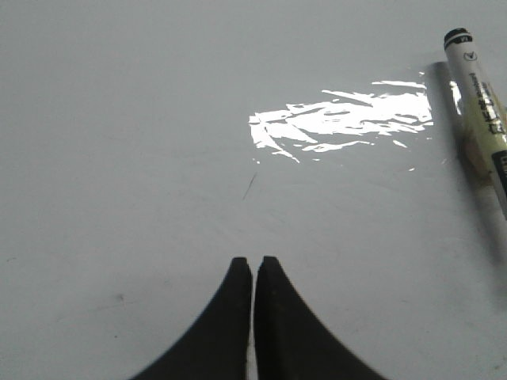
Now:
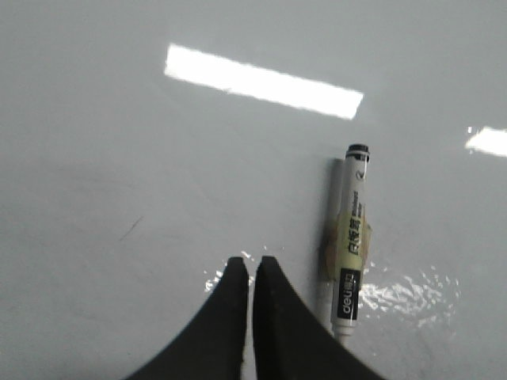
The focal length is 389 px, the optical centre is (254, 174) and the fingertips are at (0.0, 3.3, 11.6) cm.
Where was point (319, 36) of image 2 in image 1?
out of view
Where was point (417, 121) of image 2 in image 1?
out of view
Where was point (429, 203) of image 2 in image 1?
out of view
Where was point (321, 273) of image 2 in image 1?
[472, 180]
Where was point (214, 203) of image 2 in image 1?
[321, 142]
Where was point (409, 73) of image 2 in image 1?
out of view
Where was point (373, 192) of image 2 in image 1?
[496, 67]
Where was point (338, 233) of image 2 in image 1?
[471, 123]
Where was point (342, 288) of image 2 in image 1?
[503, 174]
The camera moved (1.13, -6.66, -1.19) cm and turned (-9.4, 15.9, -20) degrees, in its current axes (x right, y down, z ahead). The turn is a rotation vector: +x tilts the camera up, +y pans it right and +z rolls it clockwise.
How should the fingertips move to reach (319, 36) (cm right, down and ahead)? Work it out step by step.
In image 1: out of view, so can't triangulate
Depth by eye ~ 28.0 cm
Right of the camera = (x - centre x) * depth / focal length = (319 - 254) * 28.0 / 389 = 4.7 cm
Down from the camera = (y - centre y) * depth / focal length = (36 - 174) * 28.0 / 389 = -9.9 cm
Offset = (right, down, depth) - fingertips = (4.7, -9.9, 28.0) - (0.0, 3.3, 11.6) = (4.7, -13.2, 16.4) cm
Between the fingers? no
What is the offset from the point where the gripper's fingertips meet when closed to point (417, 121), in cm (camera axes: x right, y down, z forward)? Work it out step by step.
In image 1: out of view, so can't triangulate
Depth by eye ~ 29.6 cm
Right of the camera = (x - centre x) * depth / focal length = (417 - 254) * 29.6 / 389 = 12.4 cm
Down from the camera = (y - centre y) * depth / focal length = (121 - 174) * 29.6 / 389 = -4.0 cm
Offset = (right, down, depth) - fingertips = (12.4, -4.0, 29.6) - (0.0, 3.3, 11.6) = (12.4, -7.3, 18.0) cm
Between the fingers? no
